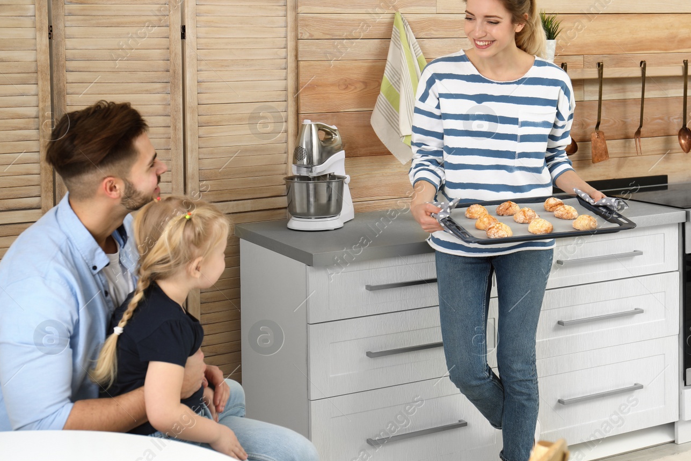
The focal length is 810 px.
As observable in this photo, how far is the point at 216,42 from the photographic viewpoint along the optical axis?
2.41 metres

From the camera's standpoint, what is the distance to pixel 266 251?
2.38 metres

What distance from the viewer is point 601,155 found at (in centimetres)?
301

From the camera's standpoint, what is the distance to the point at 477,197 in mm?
2136

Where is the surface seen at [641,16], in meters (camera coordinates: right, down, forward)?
(1.15, -0.83, 3.11)

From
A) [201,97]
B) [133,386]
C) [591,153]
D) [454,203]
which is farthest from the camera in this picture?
[591,153]

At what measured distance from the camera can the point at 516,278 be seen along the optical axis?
2109 mm

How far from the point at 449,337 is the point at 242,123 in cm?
92

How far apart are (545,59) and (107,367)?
1488 millimetres

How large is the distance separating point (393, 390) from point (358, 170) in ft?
2.57

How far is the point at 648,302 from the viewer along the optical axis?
2.65 meters

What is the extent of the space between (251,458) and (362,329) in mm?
734

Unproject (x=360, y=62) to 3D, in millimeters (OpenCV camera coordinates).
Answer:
(49, -549, 2639)

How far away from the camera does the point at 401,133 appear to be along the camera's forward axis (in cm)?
258

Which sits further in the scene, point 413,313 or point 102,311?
point 413,313

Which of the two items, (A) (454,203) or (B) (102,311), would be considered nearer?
(B) (102,311)

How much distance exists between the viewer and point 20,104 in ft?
7.36

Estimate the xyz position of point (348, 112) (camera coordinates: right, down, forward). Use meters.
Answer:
(0.01, -0.39, 2.64)

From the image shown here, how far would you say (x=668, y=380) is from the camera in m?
2.72

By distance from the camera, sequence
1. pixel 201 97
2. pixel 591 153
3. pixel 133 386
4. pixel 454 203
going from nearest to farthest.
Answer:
pixel 133 386
pixel 454 203
pixel 201 97
pixel 591 153

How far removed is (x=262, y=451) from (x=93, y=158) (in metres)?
0.64

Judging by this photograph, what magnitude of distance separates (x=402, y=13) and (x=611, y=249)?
1032 mm

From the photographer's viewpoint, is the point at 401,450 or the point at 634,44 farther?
the point at 634,44
